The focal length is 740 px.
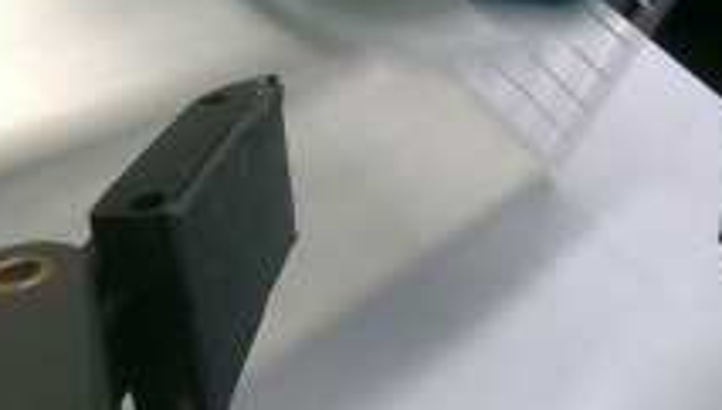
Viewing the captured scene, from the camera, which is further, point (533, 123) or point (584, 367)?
point (533, 123)

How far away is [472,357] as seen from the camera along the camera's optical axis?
0.377 metres

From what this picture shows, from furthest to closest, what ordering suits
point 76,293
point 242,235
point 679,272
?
point 679,272 → point 242,235 → point 76,293

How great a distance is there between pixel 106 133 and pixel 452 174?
0.630ft

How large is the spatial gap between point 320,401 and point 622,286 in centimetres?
19.7

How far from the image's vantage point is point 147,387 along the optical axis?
0.087m

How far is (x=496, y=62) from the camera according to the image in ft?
1.718

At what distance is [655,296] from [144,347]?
403 mm

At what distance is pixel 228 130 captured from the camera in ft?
0.308

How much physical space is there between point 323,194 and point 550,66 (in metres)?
0.232

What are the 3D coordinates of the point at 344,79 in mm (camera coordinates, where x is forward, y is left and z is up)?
(471, 9, 80)

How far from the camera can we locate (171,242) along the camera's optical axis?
0.257ft

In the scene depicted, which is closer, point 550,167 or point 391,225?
point 391,225

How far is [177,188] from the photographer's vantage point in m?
0.082

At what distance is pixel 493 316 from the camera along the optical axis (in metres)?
0.395

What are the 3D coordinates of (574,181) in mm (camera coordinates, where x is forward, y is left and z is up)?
(473, -142, 15)

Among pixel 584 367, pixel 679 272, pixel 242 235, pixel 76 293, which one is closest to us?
pixel 76 293

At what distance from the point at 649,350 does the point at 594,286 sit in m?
0.047

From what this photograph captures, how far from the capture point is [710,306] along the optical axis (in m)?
0.436

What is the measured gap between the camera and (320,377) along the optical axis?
13.87 inches

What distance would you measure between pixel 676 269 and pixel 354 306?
0.213 meters

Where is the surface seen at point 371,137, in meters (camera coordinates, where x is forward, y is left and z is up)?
(0.445, -0.008, 0.041)

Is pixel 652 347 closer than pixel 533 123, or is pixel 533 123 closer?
pixel 652 347
